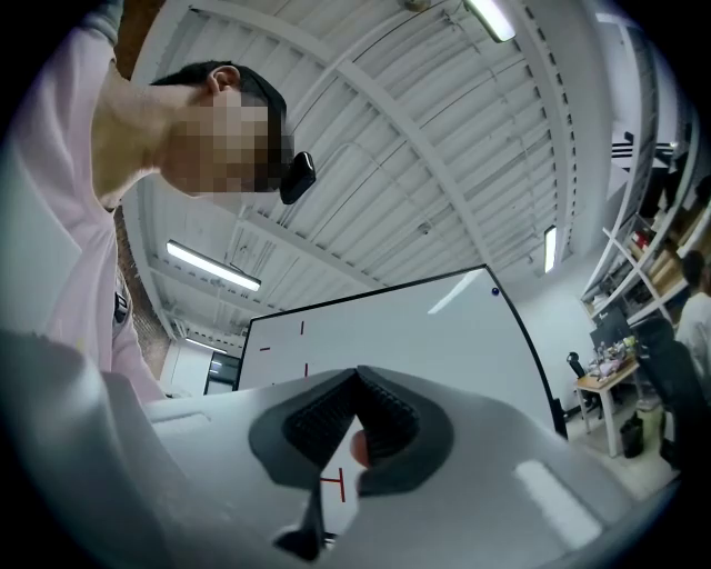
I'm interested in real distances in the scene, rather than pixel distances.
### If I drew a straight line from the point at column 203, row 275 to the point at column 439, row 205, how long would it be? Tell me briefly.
Estimated: 3.51 m.

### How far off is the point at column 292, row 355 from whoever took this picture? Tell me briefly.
It's roughly 0.63 m from the lens.

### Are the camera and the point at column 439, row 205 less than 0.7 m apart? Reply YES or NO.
NO

